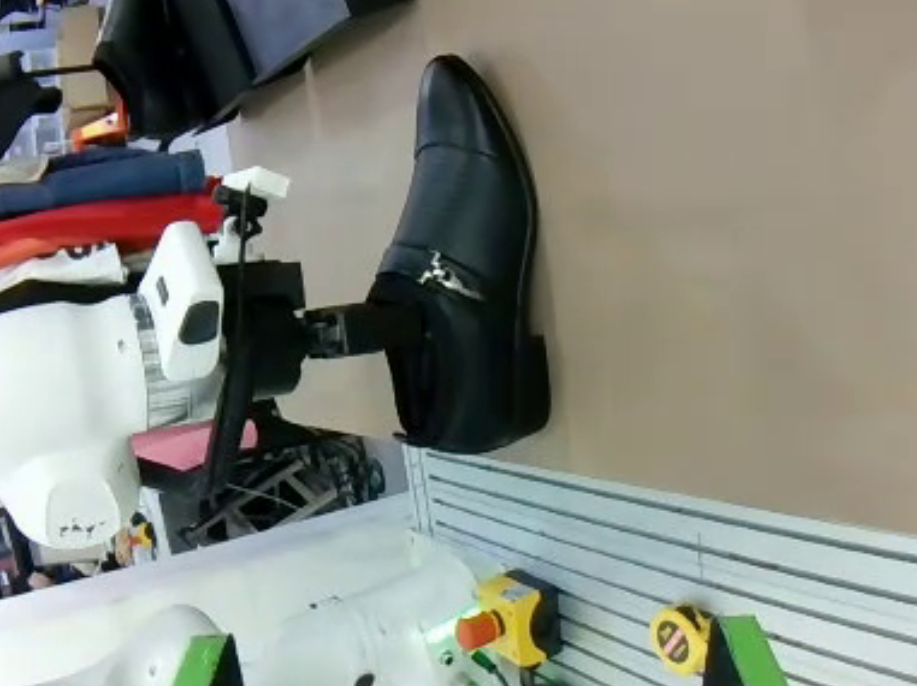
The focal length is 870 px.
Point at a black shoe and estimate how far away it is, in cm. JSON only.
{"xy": [472, 388], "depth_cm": 56.1}
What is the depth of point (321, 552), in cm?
215.6
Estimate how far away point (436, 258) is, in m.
0.556
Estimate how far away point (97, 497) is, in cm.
49.1
